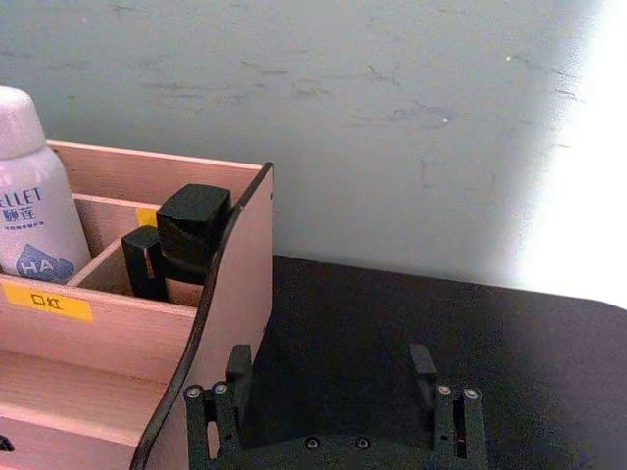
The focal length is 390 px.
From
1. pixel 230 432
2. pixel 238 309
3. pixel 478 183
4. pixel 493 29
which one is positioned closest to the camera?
pixel 230 432

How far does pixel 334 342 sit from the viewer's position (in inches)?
12.33

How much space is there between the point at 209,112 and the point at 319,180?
0.394 ft

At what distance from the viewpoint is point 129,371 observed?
0.723 feet

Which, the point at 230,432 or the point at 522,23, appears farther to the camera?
the point at 522,23

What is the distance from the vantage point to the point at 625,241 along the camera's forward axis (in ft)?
1.16

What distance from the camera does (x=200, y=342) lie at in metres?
0.18

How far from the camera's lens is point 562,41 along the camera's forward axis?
282mm

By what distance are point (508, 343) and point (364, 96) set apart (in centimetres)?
24.1

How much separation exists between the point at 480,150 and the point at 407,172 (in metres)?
0.07

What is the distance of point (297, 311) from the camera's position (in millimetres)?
340

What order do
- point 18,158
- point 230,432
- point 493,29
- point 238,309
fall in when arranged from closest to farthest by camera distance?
point 230,432 → point 18,158 → point 238,309 → point 493,29

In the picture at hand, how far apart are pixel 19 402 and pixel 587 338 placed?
1.376 feet

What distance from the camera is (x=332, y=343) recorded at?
312 millimetres

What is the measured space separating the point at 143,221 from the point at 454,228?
0.28 meters

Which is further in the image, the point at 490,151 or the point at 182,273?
the point at 490,151

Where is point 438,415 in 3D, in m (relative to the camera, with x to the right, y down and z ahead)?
(0.042, 0.059, 0.125)

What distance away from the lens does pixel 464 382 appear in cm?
28.8

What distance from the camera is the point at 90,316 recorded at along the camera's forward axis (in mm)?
200

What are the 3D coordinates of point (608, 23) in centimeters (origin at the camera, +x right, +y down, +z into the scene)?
(21.2, -15.0, 27.3)

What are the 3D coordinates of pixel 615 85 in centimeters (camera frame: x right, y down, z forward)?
(23.2, -11.4, 29.2)

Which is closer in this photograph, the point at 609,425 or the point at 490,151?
the point at 609,425

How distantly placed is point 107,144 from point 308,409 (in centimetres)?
32.0
